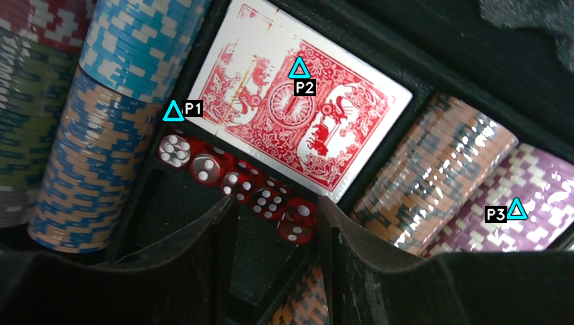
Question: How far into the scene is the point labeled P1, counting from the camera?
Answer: 14.2 cm

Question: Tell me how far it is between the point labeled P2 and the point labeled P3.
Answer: 11.2 cm

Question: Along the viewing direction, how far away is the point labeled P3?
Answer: 12.5 cm

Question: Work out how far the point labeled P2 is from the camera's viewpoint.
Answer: 13.2 cm

